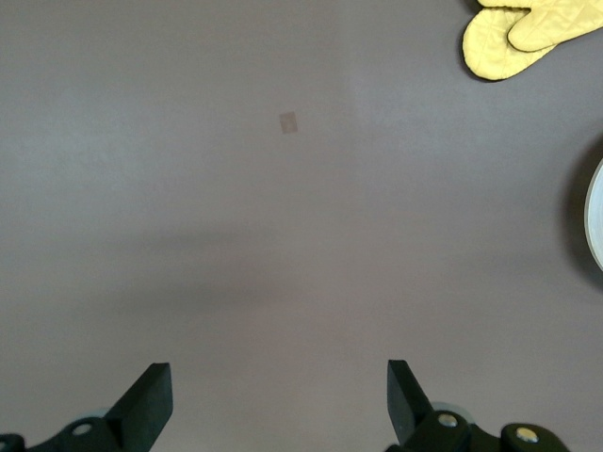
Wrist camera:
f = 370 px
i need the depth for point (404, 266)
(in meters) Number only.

0.580

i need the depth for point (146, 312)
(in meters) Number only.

0.611

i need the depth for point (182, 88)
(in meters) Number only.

0.550

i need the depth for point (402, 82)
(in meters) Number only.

0.537

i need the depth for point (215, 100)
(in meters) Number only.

0.551

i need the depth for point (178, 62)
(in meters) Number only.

0.544

